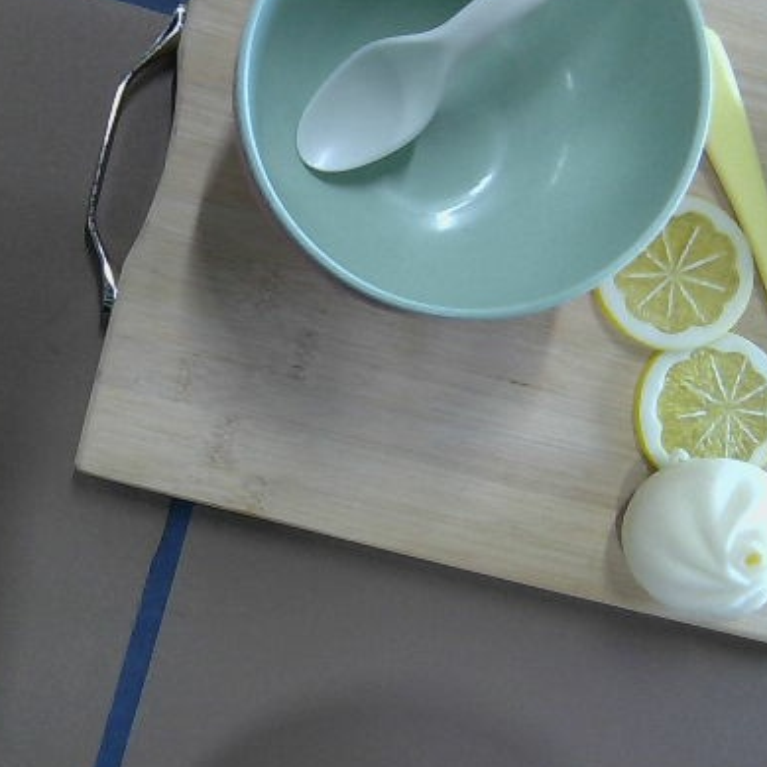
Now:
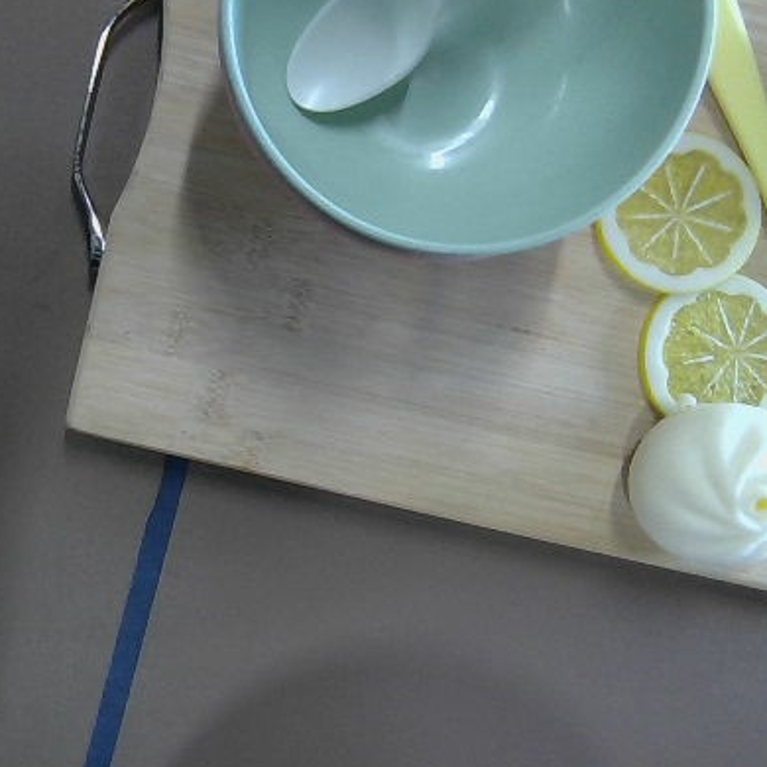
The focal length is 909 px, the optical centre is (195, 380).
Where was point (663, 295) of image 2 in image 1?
[658, 352]
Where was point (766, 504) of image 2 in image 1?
[755, 559]
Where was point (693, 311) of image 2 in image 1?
[686, 367]
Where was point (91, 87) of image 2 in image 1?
[106, 139]
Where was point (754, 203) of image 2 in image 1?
[746, 264]
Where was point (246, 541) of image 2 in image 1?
[248, 583]
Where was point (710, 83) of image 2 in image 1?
[707, 150]
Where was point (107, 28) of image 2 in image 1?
[123, 83]
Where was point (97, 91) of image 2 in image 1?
[112, 143]
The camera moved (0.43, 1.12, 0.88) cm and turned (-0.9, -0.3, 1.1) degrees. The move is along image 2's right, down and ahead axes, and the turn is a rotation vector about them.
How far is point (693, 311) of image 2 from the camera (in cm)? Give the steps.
In image 1: (686, 367)
Lens distortion: small
Without the rotation = (686, 367) rotated by (0.9, 0.3, -1.1) degrees = (692, 343)
Disparity in y = 343 - 311 = 32 px
Pixels from centre = 343 - 380 = -37 px
Depth = (focal length * move down - pixels from centre * move ahead) / disparity = (909 * 1.12 - (-37) * 0.88) / 32 = (1018.08 - (-32.56)) / 32 = 1050.64 / 32 = 32.8 cm
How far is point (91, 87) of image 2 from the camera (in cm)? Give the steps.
In image 1: (106, 139)
Lens distortion: small
Without the rotation = (106, 139) rotated by (0.9, 0.3, -1.1) degrees = (106, 125)
Disparity in y = 125 - 87 = 38 px
Pixels from centre = 125 - 380 = -255 px
Depth = (focal length * move down - pixels from centre * move ahead) / disparity = (909 * 1.12 - (-255) * 0.88) / 38 = (1018.08 - (-224.4)) / 38 = 1242.48 / 38 = 32.7 cm
